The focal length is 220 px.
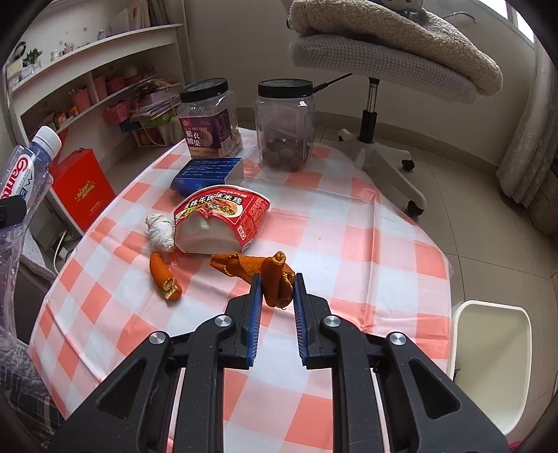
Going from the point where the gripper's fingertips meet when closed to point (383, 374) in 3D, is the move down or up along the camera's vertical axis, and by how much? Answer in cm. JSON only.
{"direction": "down", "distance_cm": 1.7}

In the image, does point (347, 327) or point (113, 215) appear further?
point (113, 215)

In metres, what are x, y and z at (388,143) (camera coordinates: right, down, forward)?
(0.607, -0.469, 1.021)

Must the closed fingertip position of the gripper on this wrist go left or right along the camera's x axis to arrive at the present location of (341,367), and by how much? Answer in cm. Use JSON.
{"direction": "right", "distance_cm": 1.8}

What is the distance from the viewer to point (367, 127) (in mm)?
630

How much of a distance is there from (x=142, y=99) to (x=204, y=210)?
1153 mm

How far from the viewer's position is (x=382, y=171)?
661mm

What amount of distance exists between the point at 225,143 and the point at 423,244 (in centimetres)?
38.7

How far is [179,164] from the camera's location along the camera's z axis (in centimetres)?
43.5

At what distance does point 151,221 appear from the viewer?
0.28 m

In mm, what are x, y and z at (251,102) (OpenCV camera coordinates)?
(-167, -768, 1151)

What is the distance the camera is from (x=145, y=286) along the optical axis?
0.24 meters

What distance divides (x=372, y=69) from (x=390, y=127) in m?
0.88

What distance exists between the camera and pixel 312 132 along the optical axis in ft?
1.21

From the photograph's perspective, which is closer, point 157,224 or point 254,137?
point 157,224

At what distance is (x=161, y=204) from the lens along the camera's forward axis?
1.149ft

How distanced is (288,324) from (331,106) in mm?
1191

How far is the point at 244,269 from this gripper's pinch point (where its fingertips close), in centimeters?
2.5

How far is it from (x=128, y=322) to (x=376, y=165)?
78.2cm

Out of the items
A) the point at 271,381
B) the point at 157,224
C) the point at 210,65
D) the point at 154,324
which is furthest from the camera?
the point at 210,65

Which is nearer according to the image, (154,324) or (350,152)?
(154,324)

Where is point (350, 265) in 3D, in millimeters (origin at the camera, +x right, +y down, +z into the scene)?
(89, 46, 255)

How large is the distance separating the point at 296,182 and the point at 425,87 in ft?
1.18

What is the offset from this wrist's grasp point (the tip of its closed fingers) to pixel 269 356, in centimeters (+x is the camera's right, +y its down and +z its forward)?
(-1.1, 9.3, 6.1)

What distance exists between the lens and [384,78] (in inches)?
12.65

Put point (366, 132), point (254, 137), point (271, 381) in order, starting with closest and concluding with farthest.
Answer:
point (271, 381) < point (254, 137) < point (366, 132)

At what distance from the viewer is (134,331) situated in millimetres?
198
